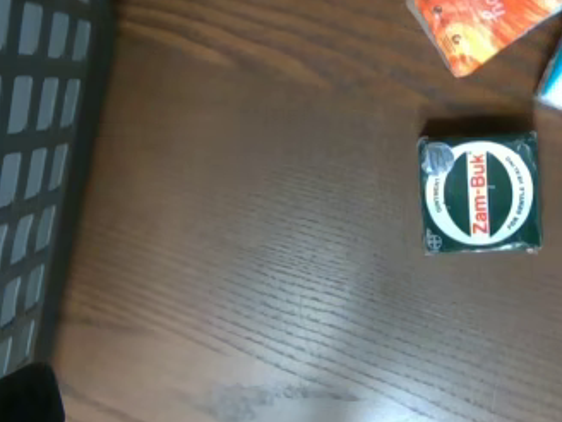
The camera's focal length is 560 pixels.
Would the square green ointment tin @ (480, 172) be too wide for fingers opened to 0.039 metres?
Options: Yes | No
Yes
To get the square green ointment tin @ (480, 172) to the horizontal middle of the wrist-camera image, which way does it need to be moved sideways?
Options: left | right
left
